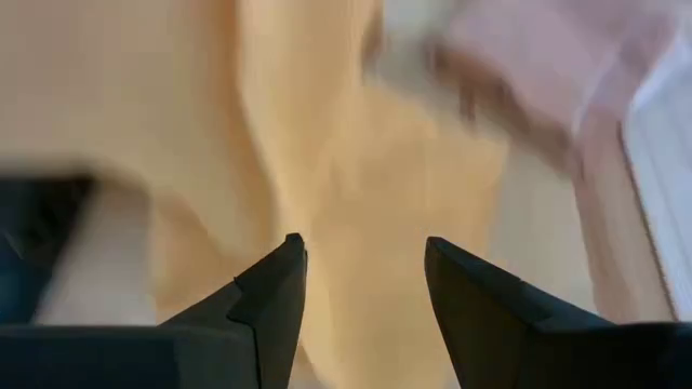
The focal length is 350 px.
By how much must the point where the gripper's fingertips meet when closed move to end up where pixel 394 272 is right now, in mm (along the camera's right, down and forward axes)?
(26, 38, 148)

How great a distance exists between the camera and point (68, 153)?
24.0 cm

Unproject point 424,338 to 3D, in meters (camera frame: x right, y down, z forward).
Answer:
(0.055, 0.099, 0.242)

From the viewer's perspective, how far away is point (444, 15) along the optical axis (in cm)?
36.7

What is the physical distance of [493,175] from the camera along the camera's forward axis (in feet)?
0.997

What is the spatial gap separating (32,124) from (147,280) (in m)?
0.138

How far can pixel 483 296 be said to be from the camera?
0.071 meters

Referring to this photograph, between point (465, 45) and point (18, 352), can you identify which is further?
point (465, 45)

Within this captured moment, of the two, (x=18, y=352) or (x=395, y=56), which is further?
(x=395, y=56)

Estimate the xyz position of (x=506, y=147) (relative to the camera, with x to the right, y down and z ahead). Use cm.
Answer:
(14.7, -4.4, 31.8)

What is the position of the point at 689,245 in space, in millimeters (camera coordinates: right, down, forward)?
(272, 40, 274)

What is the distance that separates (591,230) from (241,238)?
29.1 cm

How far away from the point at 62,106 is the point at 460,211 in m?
0.310

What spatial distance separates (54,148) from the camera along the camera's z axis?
23.9 cm

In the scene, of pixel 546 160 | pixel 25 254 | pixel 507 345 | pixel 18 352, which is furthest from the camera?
pixel 546 160

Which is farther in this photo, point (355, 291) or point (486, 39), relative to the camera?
point (486, 39)

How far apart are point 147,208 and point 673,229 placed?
1.344ft

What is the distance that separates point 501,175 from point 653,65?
24.1 centimetres

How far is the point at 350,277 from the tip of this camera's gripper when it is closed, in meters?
0.147

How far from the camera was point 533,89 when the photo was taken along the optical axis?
322 millimetres

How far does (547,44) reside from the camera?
1.186 ft

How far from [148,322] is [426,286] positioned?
0.610 ft

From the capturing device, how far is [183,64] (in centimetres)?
28.0

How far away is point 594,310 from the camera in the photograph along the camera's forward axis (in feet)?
0.896

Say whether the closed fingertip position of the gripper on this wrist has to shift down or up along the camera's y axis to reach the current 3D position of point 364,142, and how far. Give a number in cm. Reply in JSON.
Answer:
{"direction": "up", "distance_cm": 6.3}

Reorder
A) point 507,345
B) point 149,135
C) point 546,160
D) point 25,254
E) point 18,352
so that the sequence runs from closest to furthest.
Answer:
1. point 18,352
2. point 507,345
3. point 25,254
4. point 149,135
5. point 546,160

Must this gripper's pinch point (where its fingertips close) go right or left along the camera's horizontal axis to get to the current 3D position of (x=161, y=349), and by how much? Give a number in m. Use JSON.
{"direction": "left", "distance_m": 0.028}
